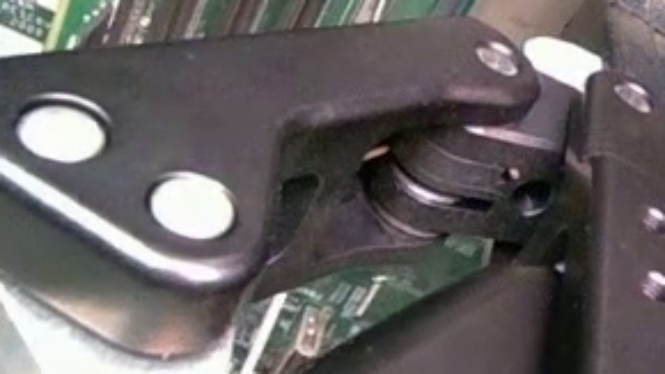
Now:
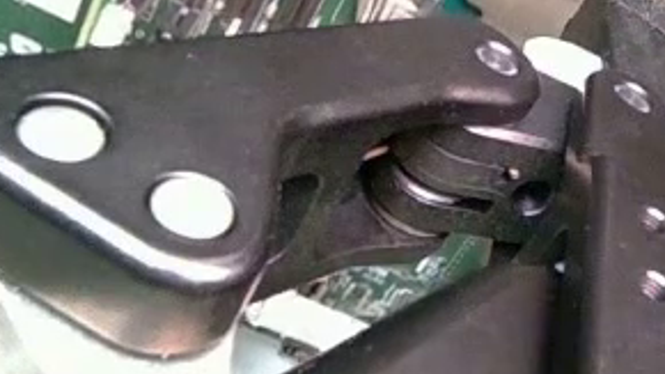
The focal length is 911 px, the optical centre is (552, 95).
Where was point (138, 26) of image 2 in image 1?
hidden
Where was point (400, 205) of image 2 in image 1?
on the gripper
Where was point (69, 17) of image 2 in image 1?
hidden
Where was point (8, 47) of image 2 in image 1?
out of view
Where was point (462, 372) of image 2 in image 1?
on the gripper
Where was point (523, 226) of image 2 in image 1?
on the gripper
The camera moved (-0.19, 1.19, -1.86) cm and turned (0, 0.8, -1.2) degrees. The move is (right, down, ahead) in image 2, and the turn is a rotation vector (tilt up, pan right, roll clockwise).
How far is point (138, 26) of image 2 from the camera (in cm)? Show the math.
Match in image 1: hidden, so can't triangulate
Depth by eye ≈ 18.0 cm
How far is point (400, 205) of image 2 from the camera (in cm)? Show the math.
Match in image 1: it moves with the camera, so can't triangulate
Depth by eye ≈ 10.9 cm
